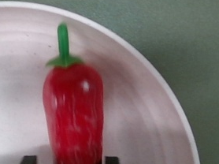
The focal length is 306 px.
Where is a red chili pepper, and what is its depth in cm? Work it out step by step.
Location: (72, 101)
Edge pixels: (48, 134), (102, 134)
Size in pixels = 102 - 48 = 54 px
True size ≈ 2.6 cm
Distance = focal length * true size / size in pixels = 306 * 2.6 / 54 = 14.7 cm
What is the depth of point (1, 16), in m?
0.157
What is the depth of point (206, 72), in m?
0.181
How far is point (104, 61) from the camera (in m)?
0.166
